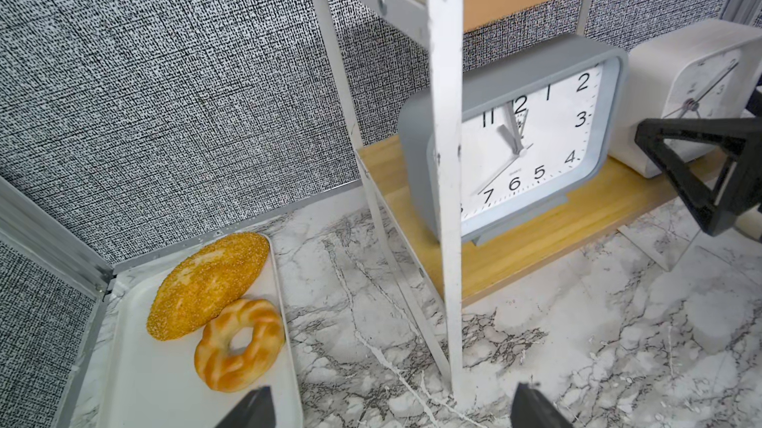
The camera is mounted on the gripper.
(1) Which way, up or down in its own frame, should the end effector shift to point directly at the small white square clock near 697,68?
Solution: up
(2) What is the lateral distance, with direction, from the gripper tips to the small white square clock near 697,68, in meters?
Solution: right: 0.203 m
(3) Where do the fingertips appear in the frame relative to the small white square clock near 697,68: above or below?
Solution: below
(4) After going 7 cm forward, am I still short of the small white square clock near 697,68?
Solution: yes
